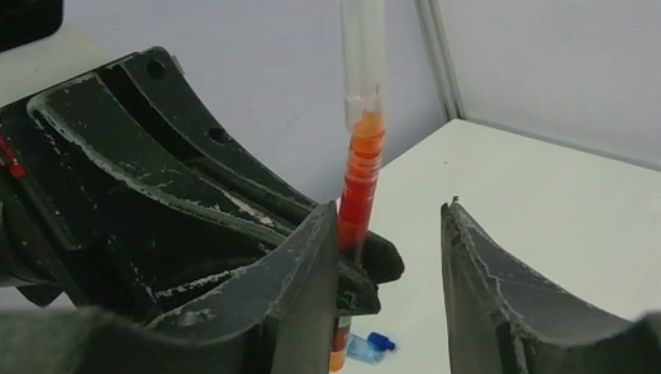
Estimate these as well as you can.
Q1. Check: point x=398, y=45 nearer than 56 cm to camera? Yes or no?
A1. No

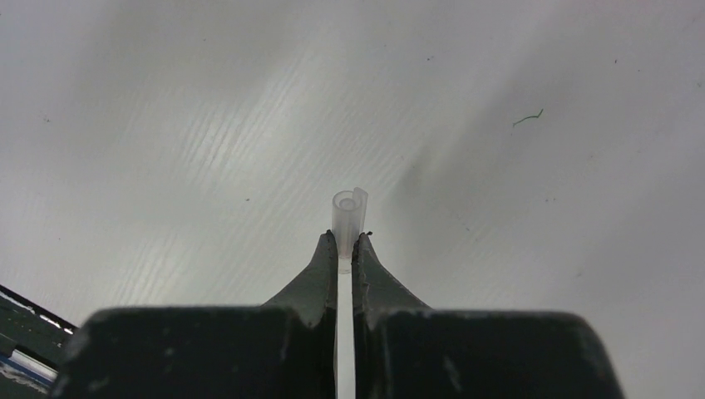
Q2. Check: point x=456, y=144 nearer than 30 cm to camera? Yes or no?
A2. Yes

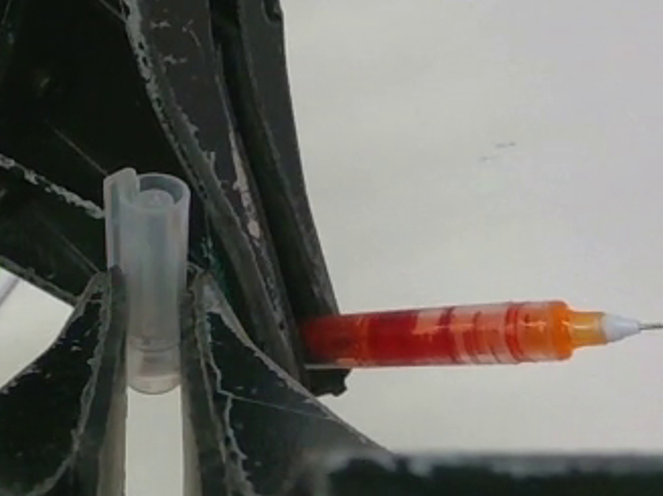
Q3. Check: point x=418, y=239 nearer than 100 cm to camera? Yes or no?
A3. Yes

